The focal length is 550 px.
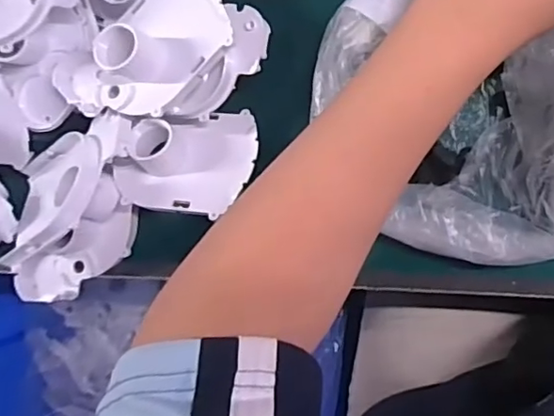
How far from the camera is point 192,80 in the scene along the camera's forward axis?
32.4cm

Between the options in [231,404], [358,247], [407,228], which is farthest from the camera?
[407,228]

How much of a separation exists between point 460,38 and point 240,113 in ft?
0.562

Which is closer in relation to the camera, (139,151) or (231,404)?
(231,404)

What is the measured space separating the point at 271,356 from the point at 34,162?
0.710ft

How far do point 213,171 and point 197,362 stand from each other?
0.430 feet

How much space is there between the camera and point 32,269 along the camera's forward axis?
0.409 m

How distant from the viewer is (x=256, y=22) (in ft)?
1.068

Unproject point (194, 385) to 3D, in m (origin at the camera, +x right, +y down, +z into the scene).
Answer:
(-0.029, 0.067, 0.251)

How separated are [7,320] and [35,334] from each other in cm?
3.8

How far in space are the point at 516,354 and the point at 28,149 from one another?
348mm

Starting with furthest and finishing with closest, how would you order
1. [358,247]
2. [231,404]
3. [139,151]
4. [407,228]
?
1. [139,151]
2. [407,228]
3. [358,247]
4. [231,404]

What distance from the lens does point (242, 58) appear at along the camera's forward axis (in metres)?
0.329

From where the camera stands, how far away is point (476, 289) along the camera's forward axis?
0.327 metres

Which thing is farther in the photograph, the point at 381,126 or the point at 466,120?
the point at 466,120

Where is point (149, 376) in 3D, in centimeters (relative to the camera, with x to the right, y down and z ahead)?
(-4.7, 6.4, 25.8)

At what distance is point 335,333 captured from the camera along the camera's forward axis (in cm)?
59.9

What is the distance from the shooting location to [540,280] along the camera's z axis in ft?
1.020

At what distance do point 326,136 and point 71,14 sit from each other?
0.646ft

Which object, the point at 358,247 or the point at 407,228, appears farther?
the point at 407,228

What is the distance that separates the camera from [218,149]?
356 millimetres

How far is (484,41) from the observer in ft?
0.710

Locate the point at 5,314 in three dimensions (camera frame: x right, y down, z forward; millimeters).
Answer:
(-297, 110, 760)
